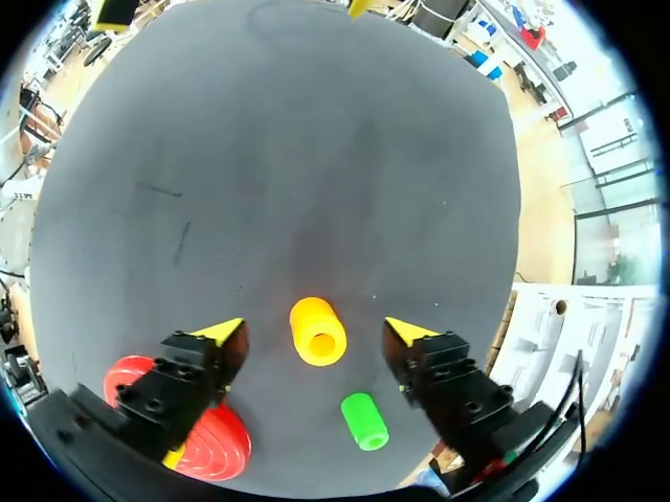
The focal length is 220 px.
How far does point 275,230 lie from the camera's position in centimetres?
15.2

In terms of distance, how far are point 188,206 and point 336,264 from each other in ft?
0.394

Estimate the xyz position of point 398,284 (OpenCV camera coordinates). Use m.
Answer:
(0.057, 0.031, 0.159)

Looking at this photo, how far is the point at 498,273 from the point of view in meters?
0.170

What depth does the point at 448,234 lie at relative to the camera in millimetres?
166

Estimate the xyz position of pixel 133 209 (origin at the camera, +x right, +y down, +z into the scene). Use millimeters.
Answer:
(-165, -31, 139)

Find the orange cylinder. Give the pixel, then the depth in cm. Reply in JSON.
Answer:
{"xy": [318, 329], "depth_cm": 10.7}

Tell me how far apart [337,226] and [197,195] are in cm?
10.9

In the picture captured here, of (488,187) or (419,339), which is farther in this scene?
(488,187)

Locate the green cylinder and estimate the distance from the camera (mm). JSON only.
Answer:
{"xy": [365, 420], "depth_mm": 124}

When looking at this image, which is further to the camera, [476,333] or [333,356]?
[476,333]

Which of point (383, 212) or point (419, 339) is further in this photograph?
point (383, 212)

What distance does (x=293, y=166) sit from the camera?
6.11 inches

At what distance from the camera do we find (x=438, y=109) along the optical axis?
172 millimetres

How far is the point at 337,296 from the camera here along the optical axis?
0.506 ft

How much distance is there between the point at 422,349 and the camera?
72mm

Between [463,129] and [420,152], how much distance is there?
76 millimetres

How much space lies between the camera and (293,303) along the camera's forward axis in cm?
15.1

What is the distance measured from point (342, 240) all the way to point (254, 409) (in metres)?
0.161
